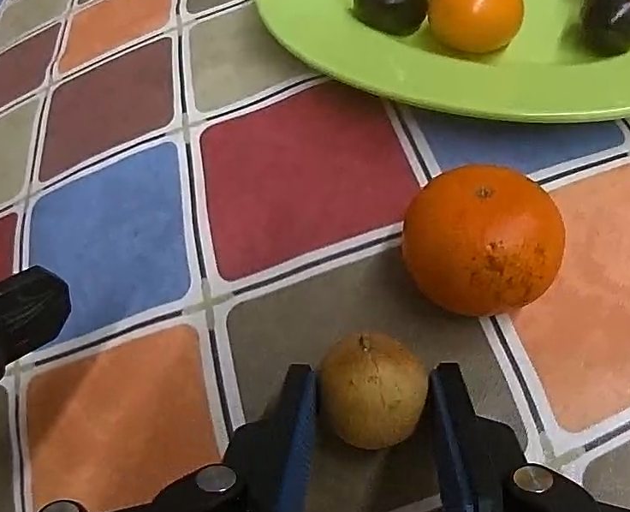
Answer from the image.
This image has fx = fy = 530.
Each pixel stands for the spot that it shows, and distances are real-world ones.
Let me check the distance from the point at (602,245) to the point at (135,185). A string stretched from the point at (602,245) to the point at (135,185) would measure 159 mm.
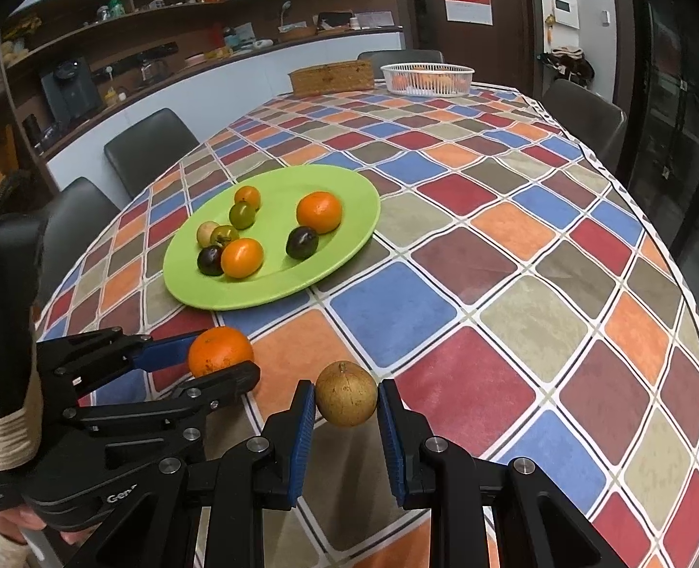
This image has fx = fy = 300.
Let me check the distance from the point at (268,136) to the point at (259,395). A string stretched from the point at (268,136) to the point at (259,395) would measure 534 mm.
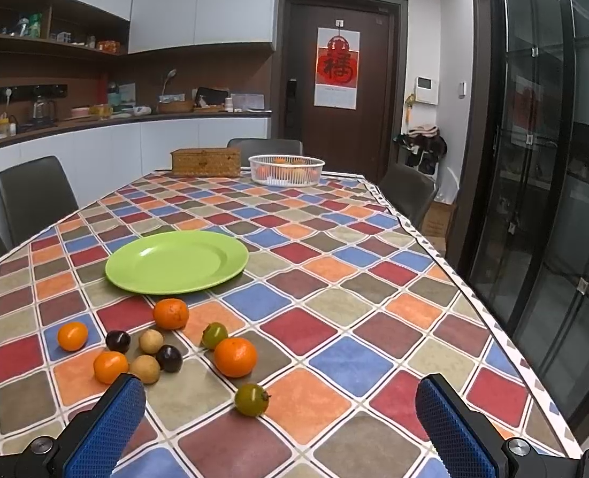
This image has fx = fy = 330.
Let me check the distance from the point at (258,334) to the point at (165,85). A string stretched from the point at (258,334) to the point at (165,85) would measure 2429 mm.
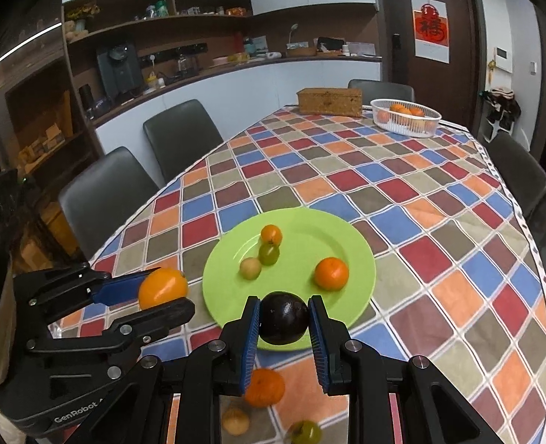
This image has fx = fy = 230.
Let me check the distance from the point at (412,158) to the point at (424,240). A string stretched from the point at (412,158) to the point at (424,240) would measure 297 mm.
